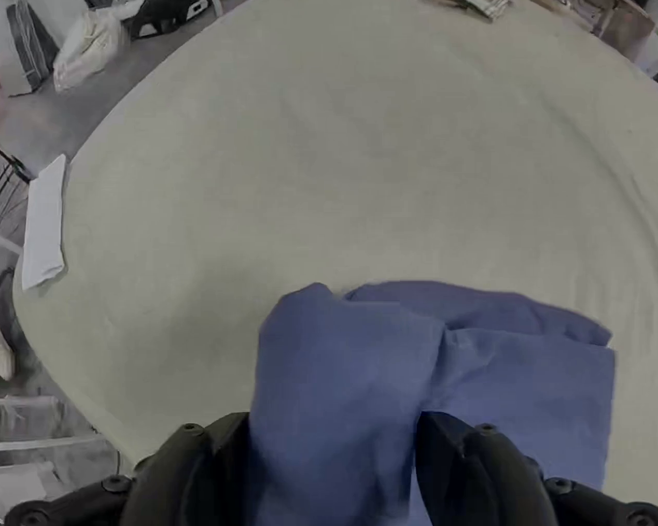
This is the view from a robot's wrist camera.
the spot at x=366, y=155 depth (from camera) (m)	0.225
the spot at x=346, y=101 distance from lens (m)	0.248
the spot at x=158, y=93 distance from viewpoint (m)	0.277
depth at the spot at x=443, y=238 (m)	0.201
